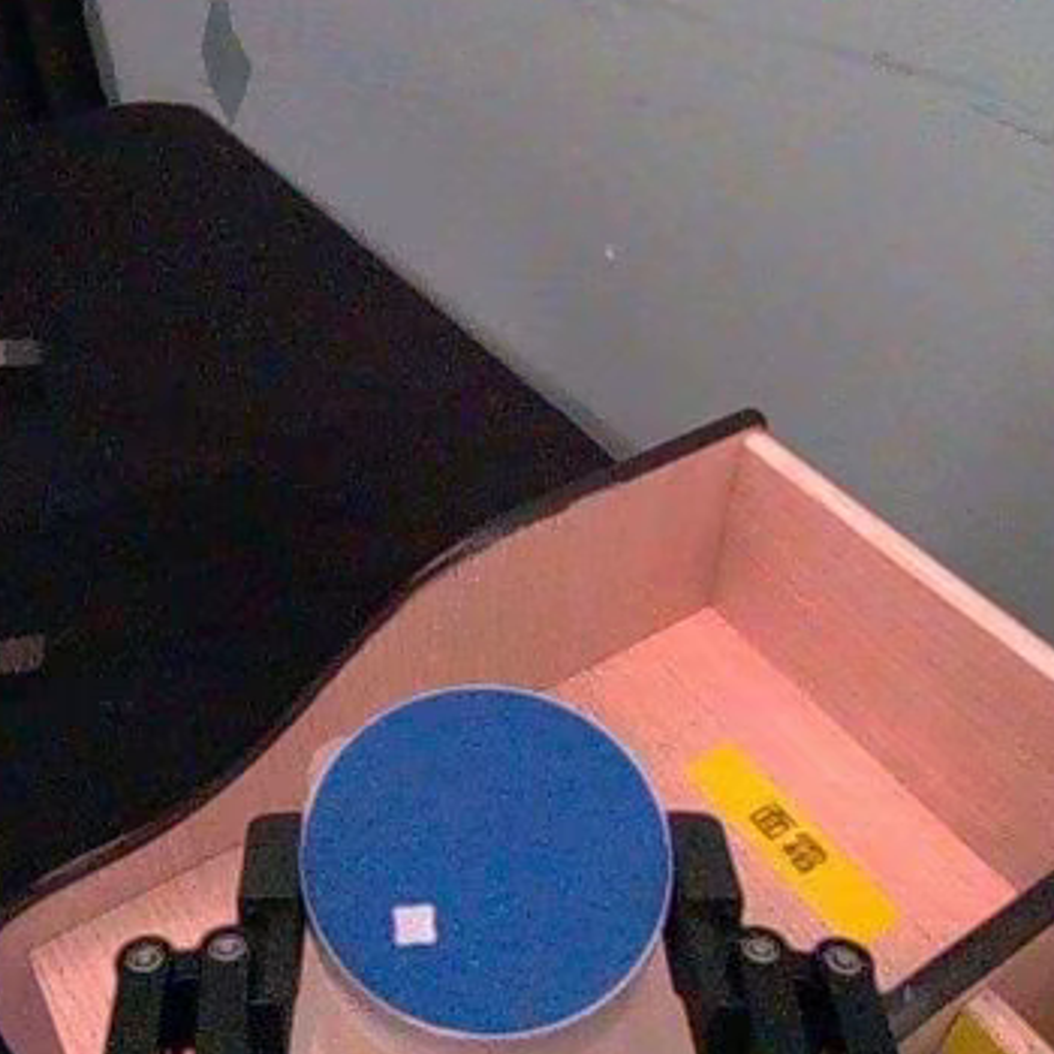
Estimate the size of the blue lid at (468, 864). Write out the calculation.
Actual size ~ 4.6 cm
Edges: (299, 864), (673, 864)
Apparent size = 673 - 299 = 374 px
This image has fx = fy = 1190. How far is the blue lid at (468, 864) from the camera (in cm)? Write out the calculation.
Distance = focal length * actual size / apparent size = 1190 * 4.6 / 374 = 14.6 cm
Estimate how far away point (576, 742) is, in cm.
15.4
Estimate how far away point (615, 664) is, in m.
0.279
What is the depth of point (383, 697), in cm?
24.2
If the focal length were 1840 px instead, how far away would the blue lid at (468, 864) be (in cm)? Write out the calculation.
Distance = focal length * actual size / apparent size = 1840 * 4.6 / 374 = 22.6 cm
